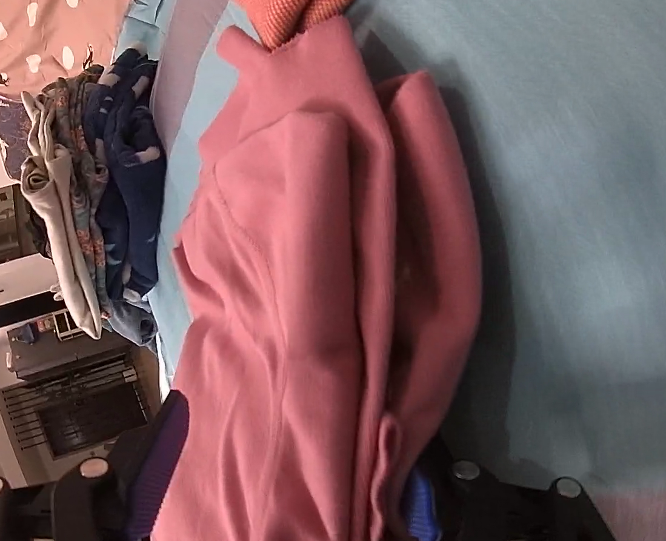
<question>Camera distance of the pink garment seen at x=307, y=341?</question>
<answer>Around 85 millimeters</answer>
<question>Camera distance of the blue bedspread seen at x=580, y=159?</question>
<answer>Around 71 millimeters</answer>
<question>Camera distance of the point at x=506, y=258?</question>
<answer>Around 93 millimeters</answer>
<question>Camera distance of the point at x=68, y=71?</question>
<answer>Around 714 millimeters</answer>
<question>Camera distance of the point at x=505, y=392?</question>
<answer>Around 99 millimeters</answer>
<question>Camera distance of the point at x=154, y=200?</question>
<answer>Around 296 millimeters</answer>
